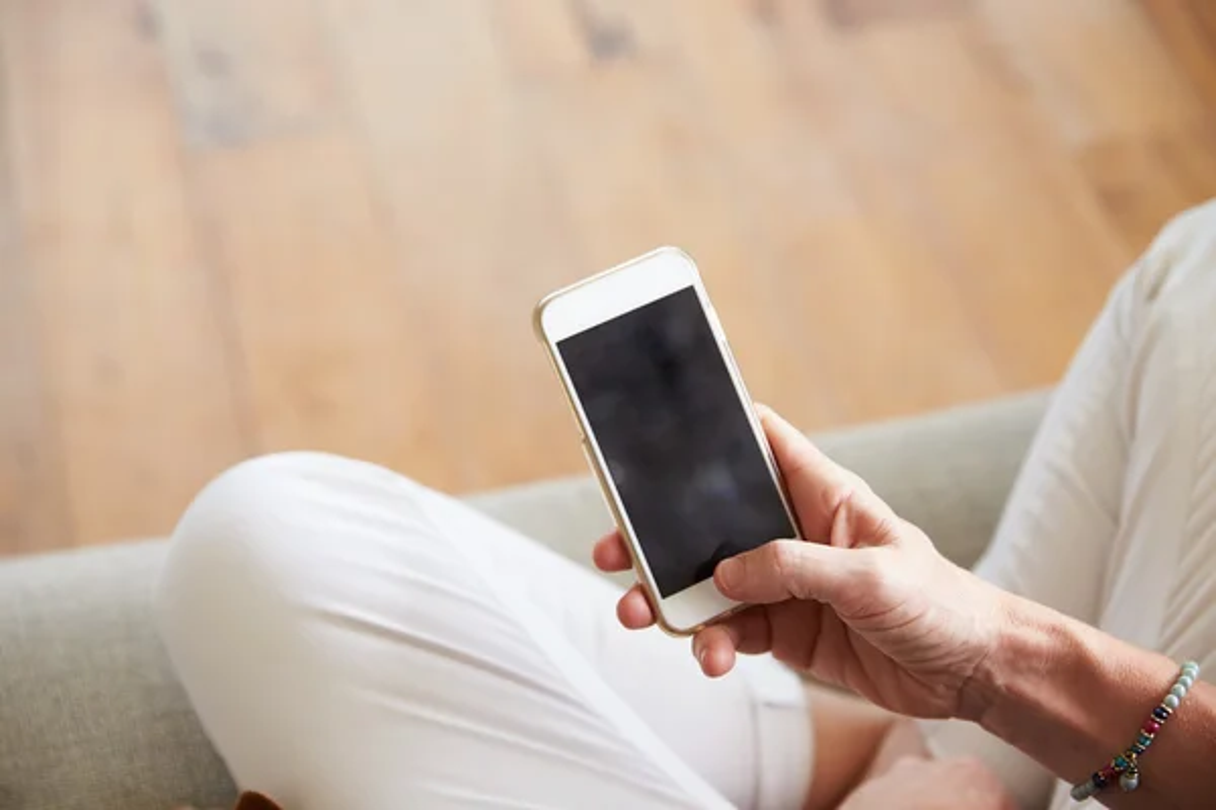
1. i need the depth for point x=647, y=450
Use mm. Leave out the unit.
772
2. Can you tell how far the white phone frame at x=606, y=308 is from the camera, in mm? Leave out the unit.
771
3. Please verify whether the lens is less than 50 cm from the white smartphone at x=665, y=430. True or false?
false
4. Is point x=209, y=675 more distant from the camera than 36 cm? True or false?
true
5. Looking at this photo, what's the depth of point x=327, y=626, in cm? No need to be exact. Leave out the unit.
77
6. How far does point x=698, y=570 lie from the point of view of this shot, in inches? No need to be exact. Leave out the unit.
31
